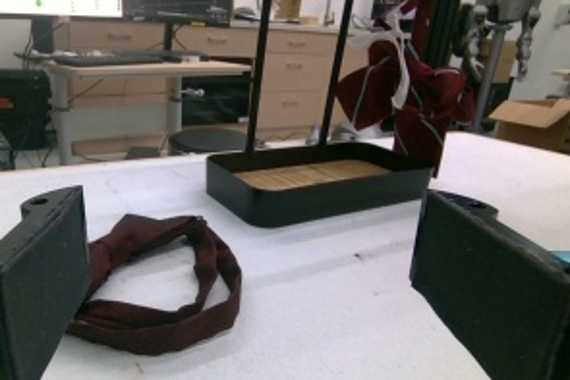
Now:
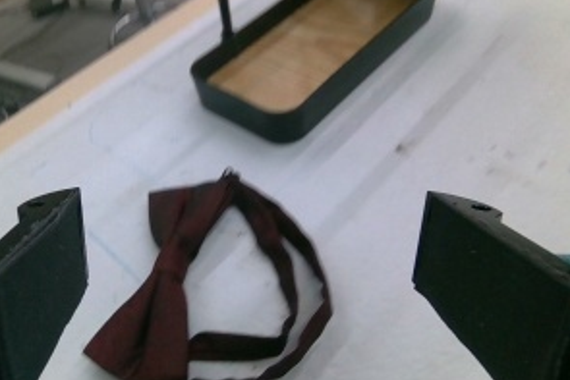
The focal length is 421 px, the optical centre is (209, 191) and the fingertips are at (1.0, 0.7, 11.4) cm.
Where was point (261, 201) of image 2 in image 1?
[214, 240]
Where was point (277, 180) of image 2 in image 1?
[238, 242]
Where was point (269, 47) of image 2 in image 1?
[279, 174]
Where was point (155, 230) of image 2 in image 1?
[115, 226]
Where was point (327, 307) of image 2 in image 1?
[229, 314]
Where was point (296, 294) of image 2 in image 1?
[206, 298]
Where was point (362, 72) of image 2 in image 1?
[346, 201]
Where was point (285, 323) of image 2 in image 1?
[184, 306]
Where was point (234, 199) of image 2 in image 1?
[192, 234]
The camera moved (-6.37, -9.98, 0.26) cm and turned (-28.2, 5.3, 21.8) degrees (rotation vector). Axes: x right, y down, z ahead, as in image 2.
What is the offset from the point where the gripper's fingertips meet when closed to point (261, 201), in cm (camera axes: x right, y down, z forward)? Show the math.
Match in image 1: (214, 240)
Lens distortion: small
Corrected for the turn = (214, 240) rotated by (28.2, -5.3, -21.8) degrees = (152, 32)
Disparity in y = 32 - 201 = -169 px
Pixels from centre = 32 - 191 = -159 px
Depth = (focal length * move down - pixels from centre * move ahead) / disparity = (421 * (-9.98) - (-159) * 0.26) / (-169) = (-4201.58 - (-41.34)) / (-169) = -4160.24 / (-169) = 24.6 cm
Right of the camera = (x - centre x) * depth / focal length = (261 - 209) * 24.6 / 421 = 3.0 cm
Down from the camera = (y - centre y) * depth / focal length = (201 - 191) * 24.6 / 421 = 0.6 cm
From the fingertips = (right, down, depth) - fingertips = (3.0, 0.6, 24.6) - (1.0, 0.7, 11.4) = (2.0, -0.1, 13.2) cm
Is that point where the fingertips would close? no
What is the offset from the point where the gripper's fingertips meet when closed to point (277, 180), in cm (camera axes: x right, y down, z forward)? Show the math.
Match in image 1: (238, 242)
Lens distortion: small
Corrected for the turn = (238, 242) rotated by (28.2, -5.3, -21.8) degrees = (176, 24)
Disparity in y = 24 - 180 = -156 px
Pixels from centre = 24 - 191 = -167 px
Depth = (focal length * move down - pixels from centre * move ahead) / disparity = (421 * (-9.98) - (-167) * 0.26) / (-156) = (-4201.58 - (-43.42)) / (-156) = -4158.16 / (-156) = 26.7 cm
Right of the camera = (x - centre x) * depth / focal length = (277 - 209) * 26.7 / 421 = 4.3 cm
Down from the camera = (y - centre y) * depth / focal length = (180 - 191) * 26.7 / 421 = -0.7 cm
From the fingertips = (right, down, depth) - fingertips = (4.3, -0.7, 26.7) - (1.0, 0.7, 11.4) = (3.3, -1.4, 15.3) cm
Is that point where the fingertips would close? no
